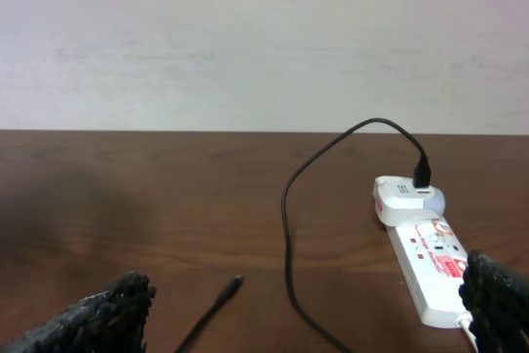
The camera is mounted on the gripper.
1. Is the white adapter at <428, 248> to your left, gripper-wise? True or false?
false
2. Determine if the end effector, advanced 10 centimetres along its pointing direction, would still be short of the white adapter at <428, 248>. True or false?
true
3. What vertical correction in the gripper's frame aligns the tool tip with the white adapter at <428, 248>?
11.2 centimetres down
